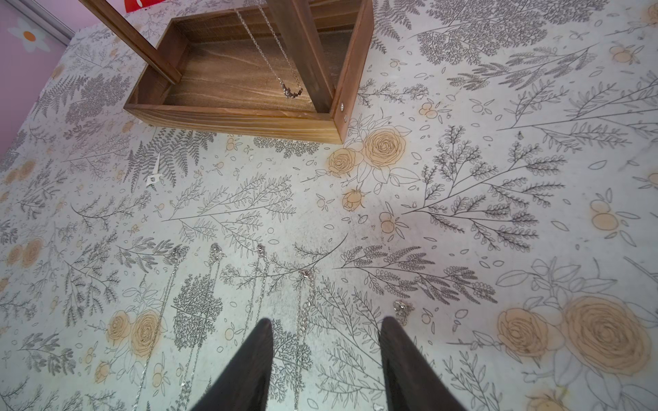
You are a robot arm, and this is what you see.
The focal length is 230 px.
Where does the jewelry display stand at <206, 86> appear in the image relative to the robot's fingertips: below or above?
The jewelry display stand at <206, 86> appears above the robot's fingertips in the image.
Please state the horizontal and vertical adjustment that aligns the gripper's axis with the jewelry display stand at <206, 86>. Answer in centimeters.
Move 16.2 centimeters left and 8.2 centimeters up.
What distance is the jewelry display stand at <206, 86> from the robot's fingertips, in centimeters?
Close to 33.0 centimeters.
